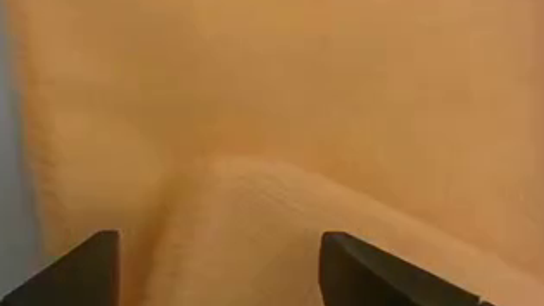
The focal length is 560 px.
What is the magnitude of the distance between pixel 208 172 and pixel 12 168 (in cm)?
4.2

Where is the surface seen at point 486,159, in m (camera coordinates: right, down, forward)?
(0.052, 0.002, 0.151)

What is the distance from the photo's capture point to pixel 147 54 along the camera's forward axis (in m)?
0.122

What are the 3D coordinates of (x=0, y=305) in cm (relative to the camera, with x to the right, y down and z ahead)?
(-3.5, 2.0, 6.7)

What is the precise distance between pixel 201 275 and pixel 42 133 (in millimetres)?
45

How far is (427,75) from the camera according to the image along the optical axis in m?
0.147

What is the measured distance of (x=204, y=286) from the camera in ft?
0.385

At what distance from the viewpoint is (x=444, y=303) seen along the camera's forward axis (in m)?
0.079

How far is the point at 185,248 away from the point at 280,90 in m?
0.043

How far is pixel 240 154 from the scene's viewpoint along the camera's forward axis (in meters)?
0.127

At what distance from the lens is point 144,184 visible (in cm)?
11.9

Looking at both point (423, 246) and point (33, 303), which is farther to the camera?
point (423, 246)

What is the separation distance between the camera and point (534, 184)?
0.155 metres

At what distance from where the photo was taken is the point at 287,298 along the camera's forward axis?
124mm

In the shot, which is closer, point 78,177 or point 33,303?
point 33,303

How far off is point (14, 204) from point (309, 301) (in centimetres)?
6.7

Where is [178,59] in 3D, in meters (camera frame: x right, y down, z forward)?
(-0.021, -0.021, 0.124)

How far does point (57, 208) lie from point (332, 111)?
0.067 meters

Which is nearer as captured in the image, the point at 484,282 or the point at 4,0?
the point at 4,0

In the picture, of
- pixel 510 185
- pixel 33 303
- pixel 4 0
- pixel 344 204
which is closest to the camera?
pixel 33 303

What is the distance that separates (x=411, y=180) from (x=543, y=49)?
0.170 feet

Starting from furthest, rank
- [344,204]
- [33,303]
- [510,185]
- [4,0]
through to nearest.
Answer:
[510,185] > [344,204] > [4,0] > [33,303]

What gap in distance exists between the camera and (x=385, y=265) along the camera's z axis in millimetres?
92
